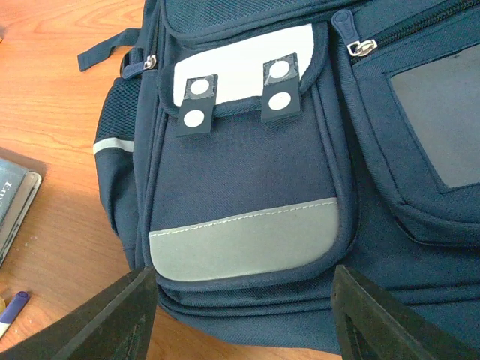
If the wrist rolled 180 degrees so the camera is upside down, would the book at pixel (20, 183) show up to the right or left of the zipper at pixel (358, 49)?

Right.

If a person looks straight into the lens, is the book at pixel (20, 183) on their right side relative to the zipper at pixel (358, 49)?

Yes.

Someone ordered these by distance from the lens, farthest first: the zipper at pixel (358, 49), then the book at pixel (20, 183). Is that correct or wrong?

Wrong.

